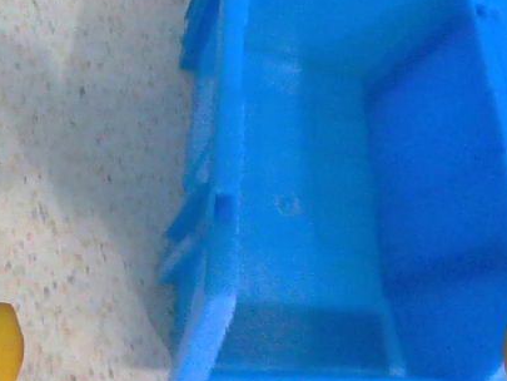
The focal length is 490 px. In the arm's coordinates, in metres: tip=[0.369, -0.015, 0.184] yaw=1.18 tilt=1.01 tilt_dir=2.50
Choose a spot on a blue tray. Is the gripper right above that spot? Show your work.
Blue tray: pixel (408, 107)
Spot straight below the gripper: (131, 378)
Offset right in the picture ≈ 0.145 m
Offset up in the picture ≈ 0.159 m
Picture right, in the arm's axes = (cos(yaw), sin(yaw)) = (cos(1.18), sin(1.18)) = (0.381, 0.925)
Picture up, in the arm's axes = (-sin(yaw), cos(yaw)) = (-0.925, 0.381)
Move = offset right × picture right + offset up × picture up = 0.145 × (0.381, 0.925) + 0.159 × (-0.925, 0.381) = (-0.092, 0.195) m
Target = tip + move = (0.369, -0.015) + (-0.092, 0.195) = (0.277, 0.180) m
Length of the move = √((-0.092)² + 0.195²) = 0.216 m
Lined up (within 0.02 m)? 0.216 ≥ 0.02, so no
